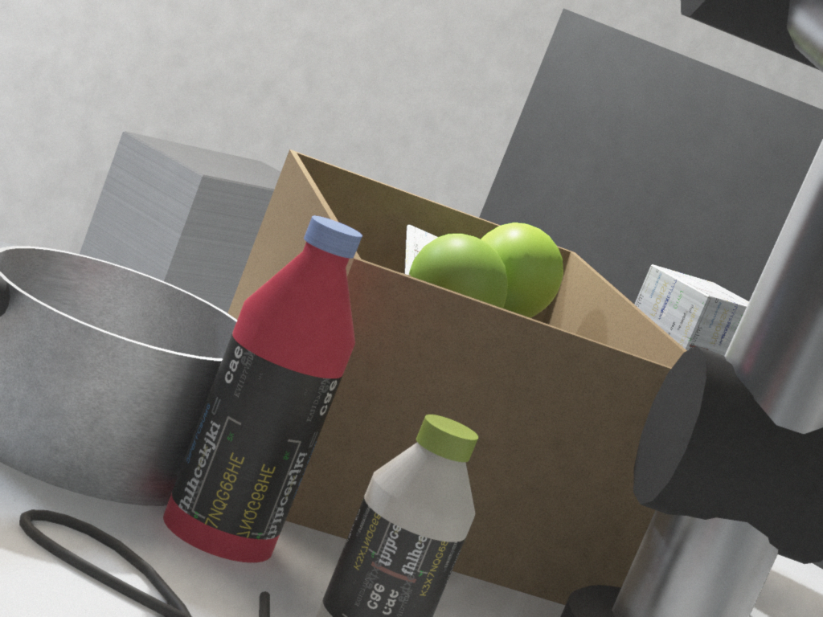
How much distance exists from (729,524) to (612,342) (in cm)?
33.7

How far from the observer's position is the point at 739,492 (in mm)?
932

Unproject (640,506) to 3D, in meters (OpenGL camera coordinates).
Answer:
(0.147, -0.127, -1.079)

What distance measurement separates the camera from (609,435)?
3.484 feet

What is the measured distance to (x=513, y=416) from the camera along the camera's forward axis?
1047mm

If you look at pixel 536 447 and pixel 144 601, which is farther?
pixel 536 447

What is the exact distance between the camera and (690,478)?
929 millimetres

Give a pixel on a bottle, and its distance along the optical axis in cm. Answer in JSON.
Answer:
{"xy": [268, 402], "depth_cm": 92.4}

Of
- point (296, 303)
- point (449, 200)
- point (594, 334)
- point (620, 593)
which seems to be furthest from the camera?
point (449, 200)

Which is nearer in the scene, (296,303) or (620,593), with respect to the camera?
(296,303)

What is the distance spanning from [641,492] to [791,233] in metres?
0.172

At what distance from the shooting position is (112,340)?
931 mm

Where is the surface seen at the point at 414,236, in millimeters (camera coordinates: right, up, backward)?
(2, 58, -1356)

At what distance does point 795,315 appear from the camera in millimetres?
924

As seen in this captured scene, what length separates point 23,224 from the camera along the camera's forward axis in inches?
170.98

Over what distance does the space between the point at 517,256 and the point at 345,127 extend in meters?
3.417

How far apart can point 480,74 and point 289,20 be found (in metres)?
0.620

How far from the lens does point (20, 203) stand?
4319 mm
